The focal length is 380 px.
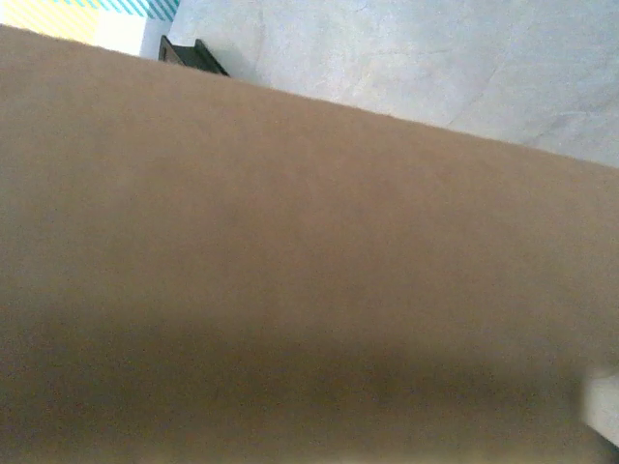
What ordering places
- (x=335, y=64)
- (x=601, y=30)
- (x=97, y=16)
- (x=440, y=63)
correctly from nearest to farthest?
(x=601, y=30), (x=440, y=63), (x=335, y=64), (x=97, y=16)

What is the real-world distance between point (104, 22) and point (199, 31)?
11.8cm

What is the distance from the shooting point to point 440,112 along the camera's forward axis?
0.239 m

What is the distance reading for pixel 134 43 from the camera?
48.4cm

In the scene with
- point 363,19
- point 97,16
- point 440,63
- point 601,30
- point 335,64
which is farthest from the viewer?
point 97,16

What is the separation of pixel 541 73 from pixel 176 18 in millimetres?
415

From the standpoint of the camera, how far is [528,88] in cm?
20.0

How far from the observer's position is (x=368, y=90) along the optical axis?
27.5 centimetres

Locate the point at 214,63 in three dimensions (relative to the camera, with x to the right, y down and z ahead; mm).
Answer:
(-97, -182, 405)

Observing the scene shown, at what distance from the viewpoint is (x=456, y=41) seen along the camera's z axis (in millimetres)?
222

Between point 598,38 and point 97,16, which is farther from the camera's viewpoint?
point 97,16

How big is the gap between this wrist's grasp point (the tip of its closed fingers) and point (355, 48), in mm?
251

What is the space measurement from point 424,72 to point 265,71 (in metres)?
0.167

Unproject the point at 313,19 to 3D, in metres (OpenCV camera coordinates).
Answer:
(0.007, -0.169, 0.298)

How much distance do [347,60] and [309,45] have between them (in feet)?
0.145

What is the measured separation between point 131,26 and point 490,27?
0.424 metres

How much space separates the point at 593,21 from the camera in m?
0.175

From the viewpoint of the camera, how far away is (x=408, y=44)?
244 millimetres

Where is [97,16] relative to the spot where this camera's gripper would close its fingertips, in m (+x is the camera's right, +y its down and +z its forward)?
(-0.237, -0.281, 0.334)

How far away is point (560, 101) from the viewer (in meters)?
0.191

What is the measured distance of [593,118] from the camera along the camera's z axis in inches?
7.20

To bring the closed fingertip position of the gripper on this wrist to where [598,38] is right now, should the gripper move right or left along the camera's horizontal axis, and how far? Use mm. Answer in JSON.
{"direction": "right", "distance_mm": 135}

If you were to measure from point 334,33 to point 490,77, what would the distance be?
0.128 meters

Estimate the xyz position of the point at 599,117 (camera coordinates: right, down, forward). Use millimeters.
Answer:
(142, -56, 181)

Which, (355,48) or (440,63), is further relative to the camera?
(355,48)
